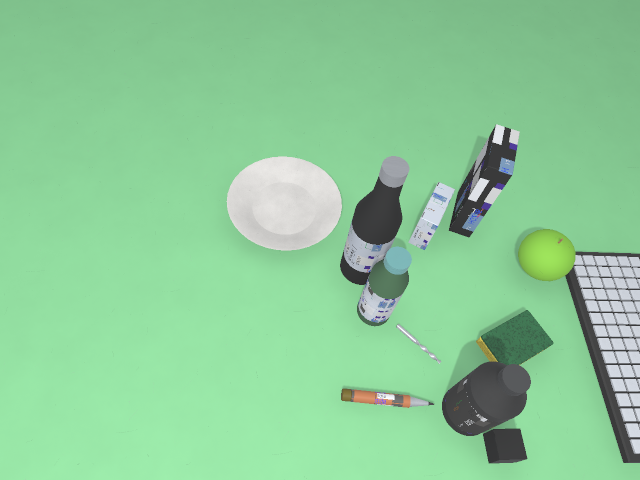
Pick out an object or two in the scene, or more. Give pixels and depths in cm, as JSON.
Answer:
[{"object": "box", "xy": [485, 180], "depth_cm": 66.2}, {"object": "sponge", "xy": [515, 340], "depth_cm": 66.4}]

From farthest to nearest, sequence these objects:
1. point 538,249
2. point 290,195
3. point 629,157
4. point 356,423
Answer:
point 629,157
point 290,195
point 538,249
point 356,423

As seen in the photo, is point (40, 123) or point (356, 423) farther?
point (40, 123)

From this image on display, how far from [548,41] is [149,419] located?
3.474 ft

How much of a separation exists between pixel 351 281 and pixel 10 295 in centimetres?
46.1

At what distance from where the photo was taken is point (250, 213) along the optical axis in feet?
2.46

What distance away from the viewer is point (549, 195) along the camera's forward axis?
2.739 ft

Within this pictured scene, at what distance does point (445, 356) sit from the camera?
66.9 cm

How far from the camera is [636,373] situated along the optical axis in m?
0.67

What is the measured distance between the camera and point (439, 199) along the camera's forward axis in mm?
718

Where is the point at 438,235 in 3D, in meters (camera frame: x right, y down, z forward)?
(0.186, -0.007, 0.770)

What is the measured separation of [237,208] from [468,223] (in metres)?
0.35

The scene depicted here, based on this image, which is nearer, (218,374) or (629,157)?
(218,374)

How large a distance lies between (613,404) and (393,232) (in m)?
0.37

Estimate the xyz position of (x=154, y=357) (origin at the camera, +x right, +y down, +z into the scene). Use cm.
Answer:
(-21.2, 15.1, 63.0)

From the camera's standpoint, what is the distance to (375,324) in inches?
26.60

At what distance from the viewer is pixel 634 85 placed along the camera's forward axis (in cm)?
101.0

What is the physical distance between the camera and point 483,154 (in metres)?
0.70
